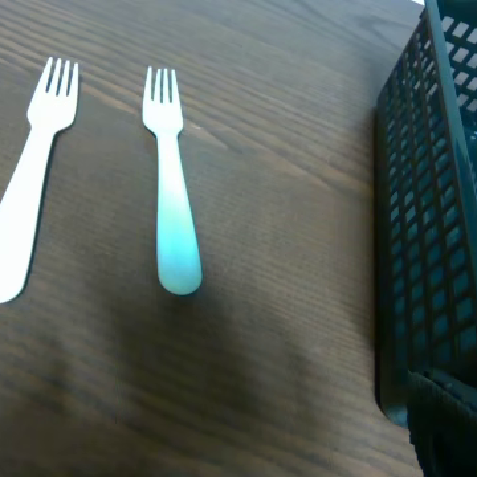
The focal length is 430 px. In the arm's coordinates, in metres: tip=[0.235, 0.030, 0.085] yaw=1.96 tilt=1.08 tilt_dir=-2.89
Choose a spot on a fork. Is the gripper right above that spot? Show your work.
Fork: at (1, 269)
Where the gripper would land: (137, 456)
Offset right in the image ≈ -0.071 m
Offset up in the image ≈ 0.075 m
Image right, in the arm's axes = (cos(yaw), sin(yaw)) = (cos(1.96), sin(1.96)) = (-0.379, 0.925)
Image up, in the arm's axes = (-sin(yaw), cos(yaw)) = (-0.925, -0.379)
Move = offset right × image right + offset up × image up = -0.071 × (-0.379, 0.925) + 0.075 × (-0.925, -0.379) = (-0.042, -0.094) m
Target = tip + move = (0.235, 0.030) + (-0.042, -0.094) = (0.193, -0.064) m
Distance to move = √((-0.042)² + (-0.094)²) = 0.103 m
Lined up (within 0.02 m)? 0.103 ≥ 0.02, so no
